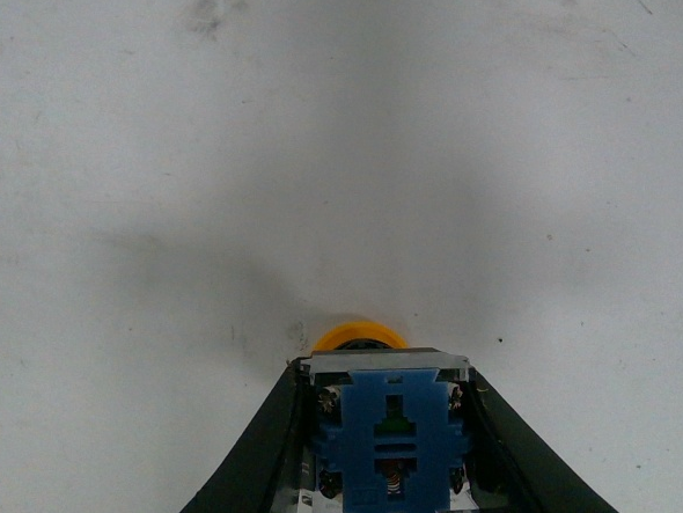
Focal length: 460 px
* **measured depth of the yellow button at column 361, row 331:** 16 cm
* **sensor-to-spot at column 486, row 19 distance:** 18 cm
* **camera range to the spot at column 271, row 496:** 6 cm
* **estimated 3D distance, the spot at column 426, row 329 to the yellow button at column 361, row 331:** 2 cm
